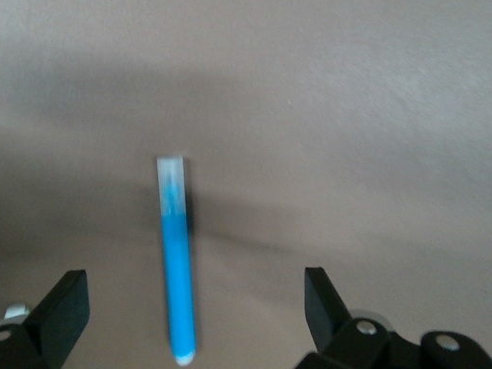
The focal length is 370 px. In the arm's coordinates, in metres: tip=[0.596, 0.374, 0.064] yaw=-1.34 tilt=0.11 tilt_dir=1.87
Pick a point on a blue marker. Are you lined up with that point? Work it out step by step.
Blue marker: at (178, 283)
Spot straight below the gripper: (213, 225)
Gap right in the picture ~ -0.020 m
Gap up in the picture ~ -0.032 m
Picture right, in the arm's axes = (cos(yaw), sin(yaw)) = (cos(-1.34), sin(-1.34)) = (0.229, -0.973)
Picture up, in the arm's axes = (-sin(yaw), cos(yaw)) = (0.973, 0.229)
Move = gap right * picture right + gap up * picture up = -0.020 * (0.229, -0.973) + (-0.032) * (0.973, 0.229) = (-0.036, 0.012) m
Goal = tip + move = (0.596, 0.374) + (-0.036, 0.012) = (0.560, 0.386) m
Distance to move = sqrt((-0.036)**2 + 0.012**2) = 0.038 m
Lined up (within 0.02 m)? 0.038 >= 0.02, so no
